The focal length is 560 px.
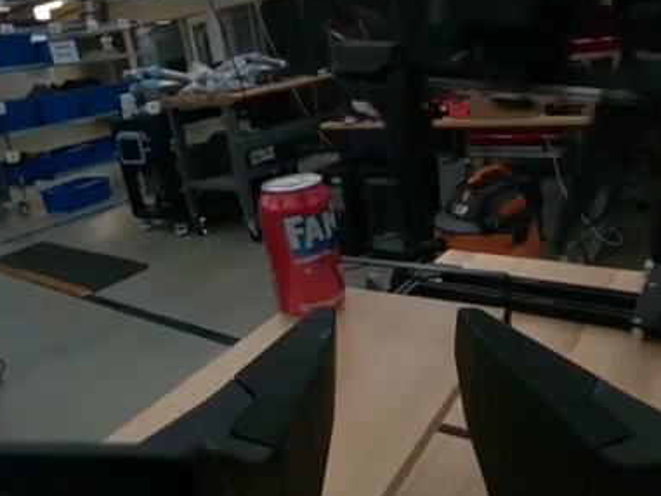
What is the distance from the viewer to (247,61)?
3873mm

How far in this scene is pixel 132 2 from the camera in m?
5.529

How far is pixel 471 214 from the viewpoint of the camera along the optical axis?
2.411m

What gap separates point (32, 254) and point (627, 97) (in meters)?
4.634

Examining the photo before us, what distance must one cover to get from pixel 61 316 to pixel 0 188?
277.9 cm

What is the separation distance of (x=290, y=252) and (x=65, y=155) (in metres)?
5.576

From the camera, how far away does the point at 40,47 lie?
17.396ft

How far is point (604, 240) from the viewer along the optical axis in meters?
2.984

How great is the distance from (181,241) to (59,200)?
1680 millimetres

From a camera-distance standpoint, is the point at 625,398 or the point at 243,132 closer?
the point at 625,398

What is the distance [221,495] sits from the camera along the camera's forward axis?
0.130 feet

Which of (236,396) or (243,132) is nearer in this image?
(236,396)

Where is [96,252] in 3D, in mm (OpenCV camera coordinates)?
(-1675, 29, 4073)

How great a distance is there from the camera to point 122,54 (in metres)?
5.519

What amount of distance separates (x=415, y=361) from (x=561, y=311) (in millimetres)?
395

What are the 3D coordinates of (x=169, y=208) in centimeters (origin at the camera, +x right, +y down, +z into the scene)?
(-119.6, -29.2, 421.3)

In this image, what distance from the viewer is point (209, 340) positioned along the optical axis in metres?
2.615

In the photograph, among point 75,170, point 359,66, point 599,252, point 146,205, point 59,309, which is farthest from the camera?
point 75,170

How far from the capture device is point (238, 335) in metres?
2.633

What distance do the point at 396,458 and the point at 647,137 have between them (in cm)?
21.9

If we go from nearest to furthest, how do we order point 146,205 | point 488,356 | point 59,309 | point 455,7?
point 488,356, point 455,7, point 59,309, point 146,205

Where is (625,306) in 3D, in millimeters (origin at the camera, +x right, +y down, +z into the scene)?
(384, 75, 716)

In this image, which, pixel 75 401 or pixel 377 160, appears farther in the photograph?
pixel 377 160
